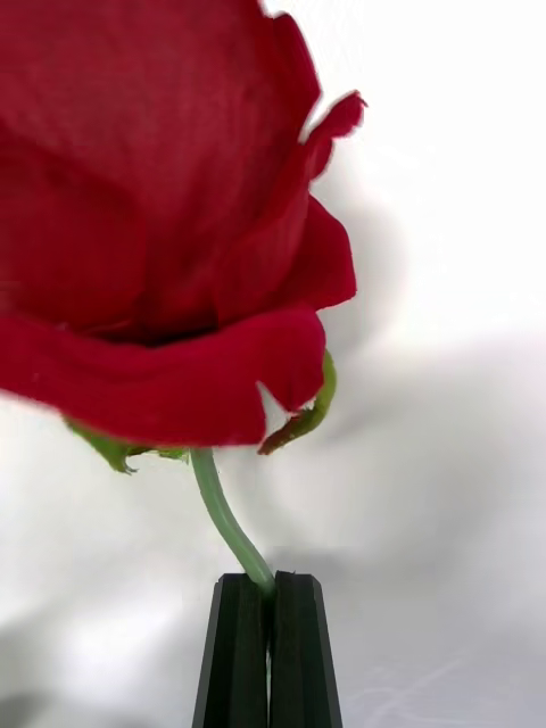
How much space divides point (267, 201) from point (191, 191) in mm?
17

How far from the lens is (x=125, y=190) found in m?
0.090

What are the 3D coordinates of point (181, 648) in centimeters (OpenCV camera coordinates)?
(-2.3, 7.5, 11.6)

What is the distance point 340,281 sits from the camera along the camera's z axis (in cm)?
10.4

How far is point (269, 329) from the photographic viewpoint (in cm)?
9.7

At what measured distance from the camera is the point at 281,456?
0.385 ft

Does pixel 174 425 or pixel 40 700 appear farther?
pixel 40 700

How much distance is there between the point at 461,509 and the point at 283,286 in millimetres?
76

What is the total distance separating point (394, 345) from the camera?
0.389 ft

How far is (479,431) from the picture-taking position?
4.70 inches

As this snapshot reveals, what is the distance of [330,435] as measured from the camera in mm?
118

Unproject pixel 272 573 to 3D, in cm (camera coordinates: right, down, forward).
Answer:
(0.0, 5.5, 11.6)

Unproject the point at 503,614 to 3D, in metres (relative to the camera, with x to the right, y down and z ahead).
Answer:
(0.063, 0.068, 0.120)

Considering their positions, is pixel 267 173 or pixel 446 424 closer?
pixel 267 173

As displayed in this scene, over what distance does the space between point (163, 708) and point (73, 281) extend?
11.1 cm

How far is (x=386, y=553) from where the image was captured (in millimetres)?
118

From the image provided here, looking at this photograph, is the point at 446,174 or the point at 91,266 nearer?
the point at 91,266

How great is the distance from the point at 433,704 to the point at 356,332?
4.04 inches

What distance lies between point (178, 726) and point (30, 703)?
0.039 meters

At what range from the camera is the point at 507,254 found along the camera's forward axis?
120 millimetres

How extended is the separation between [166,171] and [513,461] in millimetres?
113
